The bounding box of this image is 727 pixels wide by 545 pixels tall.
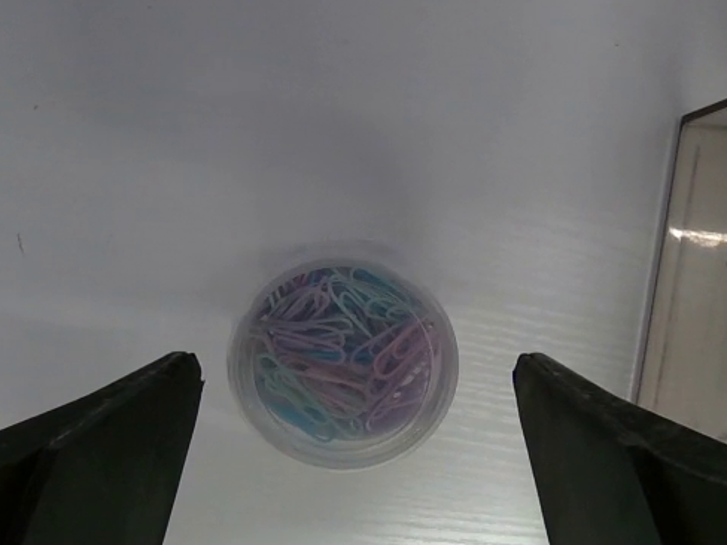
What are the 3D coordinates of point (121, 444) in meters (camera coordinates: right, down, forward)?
(-0.045, 0.032, 0.107)

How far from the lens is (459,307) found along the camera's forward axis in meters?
0.203

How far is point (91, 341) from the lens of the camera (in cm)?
20.3

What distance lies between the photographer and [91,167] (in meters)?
0.200

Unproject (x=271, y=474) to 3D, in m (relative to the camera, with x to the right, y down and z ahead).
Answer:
(-0.033, 0.072, 0.205)

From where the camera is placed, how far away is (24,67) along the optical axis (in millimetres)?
198

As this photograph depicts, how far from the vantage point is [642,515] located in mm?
76

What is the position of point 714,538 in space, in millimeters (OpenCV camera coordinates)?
(37, 28, 59)

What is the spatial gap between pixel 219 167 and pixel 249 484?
0.112 meters

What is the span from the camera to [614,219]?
0.201 m

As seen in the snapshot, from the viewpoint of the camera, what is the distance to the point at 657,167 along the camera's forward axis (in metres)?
0.200

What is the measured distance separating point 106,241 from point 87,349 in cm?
3.8

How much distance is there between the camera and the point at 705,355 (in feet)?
0.665

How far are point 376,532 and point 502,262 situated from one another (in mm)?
107

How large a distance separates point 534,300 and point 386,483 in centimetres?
8.4

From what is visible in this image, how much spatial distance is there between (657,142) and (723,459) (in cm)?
15.2

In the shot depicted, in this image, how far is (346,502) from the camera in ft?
0.675

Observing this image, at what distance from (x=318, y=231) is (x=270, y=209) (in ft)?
0.058
